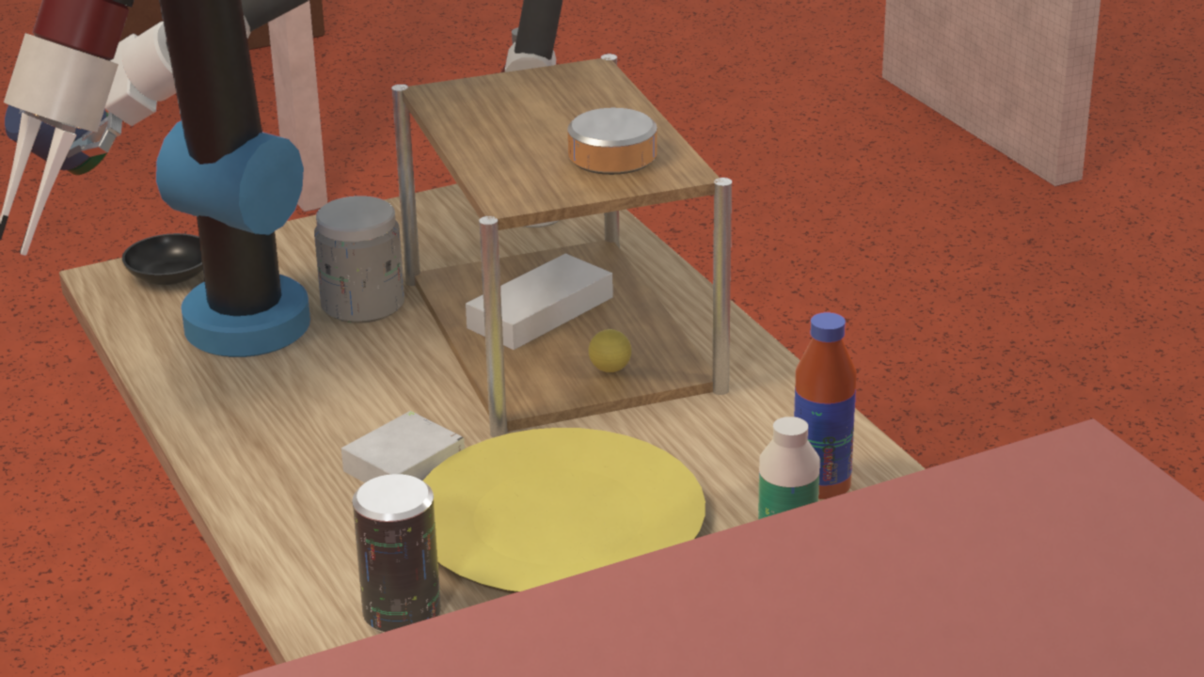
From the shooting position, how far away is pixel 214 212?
212.2 cm

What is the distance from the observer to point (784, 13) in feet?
15.52

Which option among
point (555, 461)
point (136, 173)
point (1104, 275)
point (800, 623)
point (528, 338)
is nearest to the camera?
point (800, 623)

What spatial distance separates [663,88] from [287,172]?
7.537 feet

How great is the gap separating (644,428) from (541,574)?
26.8 centimetres

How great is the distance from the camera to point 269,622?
180.0 cm

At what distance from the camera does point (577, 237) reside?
2412mm

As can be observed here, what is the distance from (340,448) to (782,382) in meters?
0.44

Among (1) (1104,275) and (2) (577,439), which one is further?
(1) (1104,275)

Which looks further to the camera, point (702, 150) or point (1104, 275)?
point (702, 150)

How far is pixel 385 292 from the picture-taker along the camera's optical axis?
7.333 feet

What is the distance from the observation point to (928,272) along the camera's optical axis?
366.2 cm

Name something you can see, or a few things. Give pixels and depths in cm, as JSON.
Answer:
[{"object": "bottle", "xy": [828, 401], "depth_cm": 189.5}, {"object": "can", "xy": [396, 551], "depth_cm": 173.5}]

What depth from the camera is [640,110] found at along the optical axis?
2150 mm

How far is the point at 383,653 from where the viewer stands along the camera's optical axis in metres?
0.98

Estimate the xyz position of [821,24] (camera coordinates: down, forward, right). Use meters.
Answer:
(-0.683, 4.667, 0.479)

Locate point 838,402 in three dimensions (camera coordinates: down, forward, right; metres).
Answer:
(0.057, 1.898, 0.210)

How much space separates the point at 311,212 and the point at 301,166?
5.768 ft
